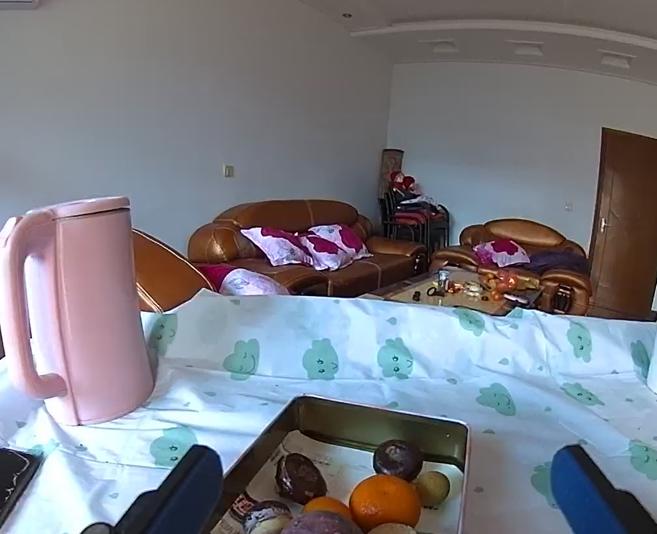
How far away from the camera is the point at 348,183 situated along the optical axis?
4327 mm

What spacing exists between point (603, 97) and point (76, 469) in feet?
16.447

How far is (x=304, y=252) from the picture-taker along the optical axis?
2791 millimetres

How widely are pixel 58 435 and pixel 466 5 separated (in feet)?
13.439

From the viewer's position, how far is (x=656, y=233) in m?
3.268

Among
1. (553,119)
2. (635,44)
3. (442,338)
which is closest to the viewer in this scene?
(442,338)

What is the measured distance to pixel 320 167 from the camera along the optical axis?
12.842ft

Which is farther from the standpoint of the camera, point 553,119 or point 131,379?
point 553,119

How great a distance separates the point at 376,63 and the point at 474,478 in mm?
4983

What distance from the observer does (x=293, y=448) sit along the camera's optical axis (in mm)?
308

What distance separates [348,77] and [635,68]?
3146 mm

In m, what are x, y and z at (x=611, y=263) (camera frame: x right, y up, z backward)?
(3.071, 0.158, -3.602)

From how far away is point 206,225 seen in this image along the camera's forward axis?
2824 mm

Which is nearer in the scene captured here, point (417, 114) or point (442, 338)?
point (442, 338)

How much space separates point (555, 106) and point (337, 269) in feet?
10.572

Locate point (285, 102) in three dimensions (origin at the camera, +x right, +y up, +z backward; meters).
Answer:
(-0.422, 1.487, -3.379)

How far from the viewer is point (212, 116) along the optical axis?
9.140ft

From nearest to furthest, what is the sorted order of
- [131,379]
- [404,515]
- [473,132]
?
[404,515] < [131,379] < [473,132]

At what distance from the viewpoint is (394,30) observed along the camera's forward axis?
371.6 cm

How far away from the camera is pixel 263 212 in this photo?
306.0cm

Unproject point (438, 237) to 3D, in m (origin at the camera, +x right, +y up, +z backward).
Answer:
(1.224, 0.349, -4.386)

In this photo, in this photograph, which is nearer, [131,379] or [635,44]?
[131,379]

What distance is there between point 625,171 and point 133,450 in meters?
4.759
